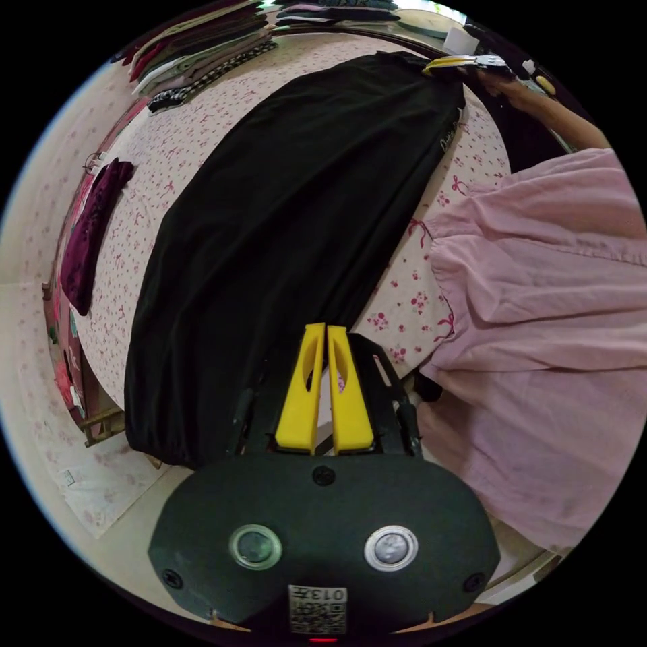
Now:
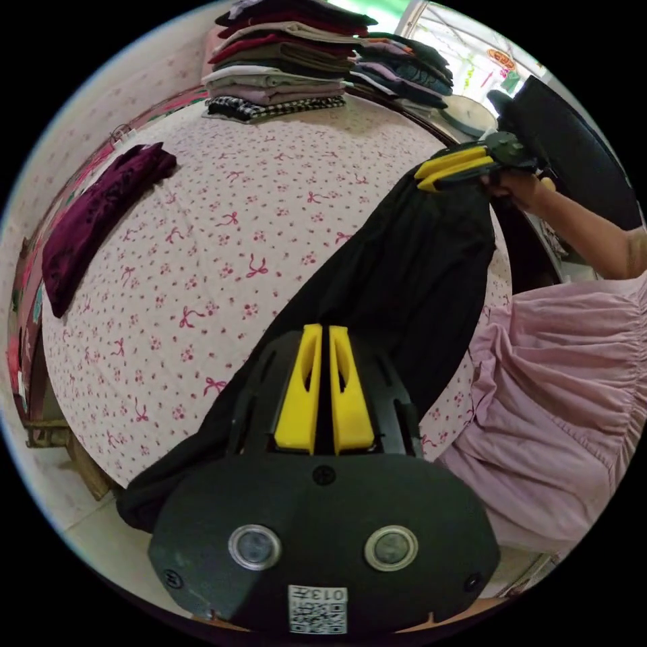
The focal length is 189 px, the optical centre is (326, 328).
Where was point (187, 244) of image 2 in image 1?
[145, 221]
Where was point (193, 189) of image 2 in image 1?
[146, 178]
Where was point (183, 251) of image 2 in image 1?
[144, 226]
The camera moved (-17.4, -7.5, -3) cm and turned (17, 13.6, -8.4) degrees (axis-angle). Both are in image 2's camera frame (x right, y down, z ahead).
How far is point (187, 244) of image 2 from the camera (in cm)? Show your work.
In image 1: (145, 221)
Lens distortion: too large to triangulate
Estimated depth ≈ 25.2 cm
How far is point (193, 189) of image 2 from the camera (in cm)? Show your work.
In image 1: (146, 178)
Lens distortion: too large to triangulate
Estimated depth ≈ 27.3 cm
